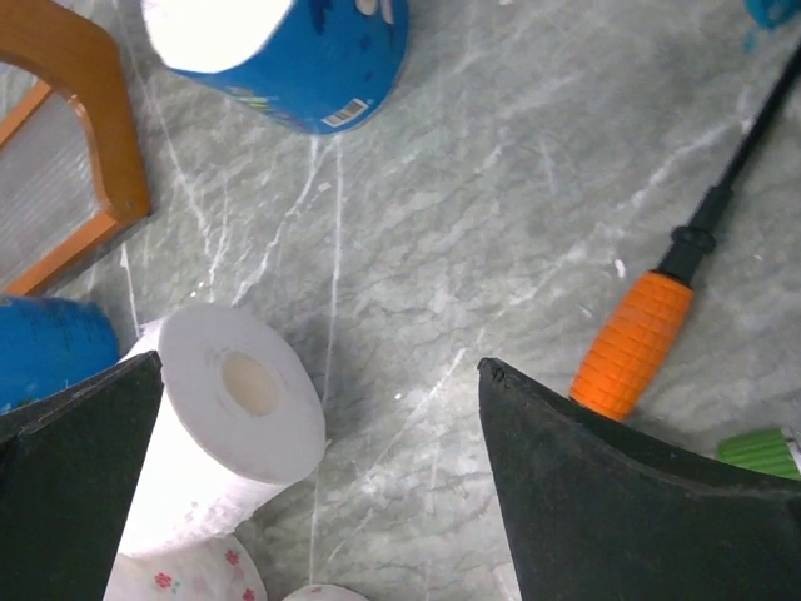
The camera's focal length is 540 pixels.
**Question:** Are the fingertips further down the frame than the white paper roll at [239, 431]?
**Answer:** no

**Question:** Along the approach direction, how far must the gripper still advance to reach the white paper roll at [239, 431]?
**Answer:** 1.5 in

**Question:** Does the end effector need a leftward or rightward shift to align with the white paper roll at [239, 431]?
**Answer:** left

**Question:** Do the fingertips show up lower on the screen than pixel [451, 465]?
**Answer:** no

